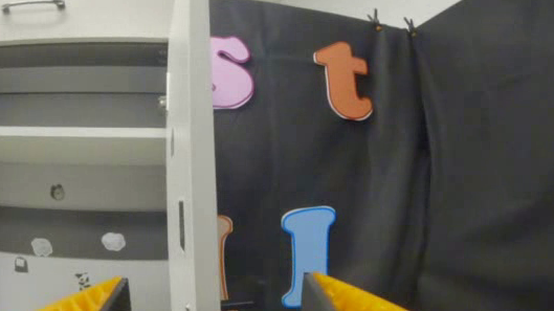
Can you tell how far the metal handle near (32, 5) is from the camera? 42.0 centimetres
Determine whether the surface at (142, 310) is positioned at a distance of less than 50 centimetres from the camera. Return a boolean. false
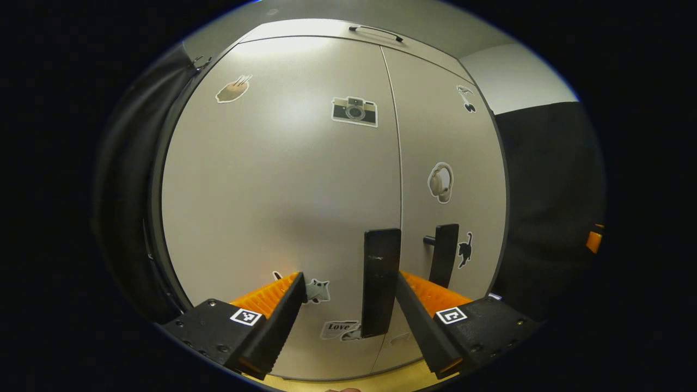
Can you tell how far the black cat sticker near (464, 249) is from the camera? 19.6 centimetres
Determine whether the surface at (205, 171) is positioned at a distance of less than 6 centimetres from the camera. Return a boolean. false
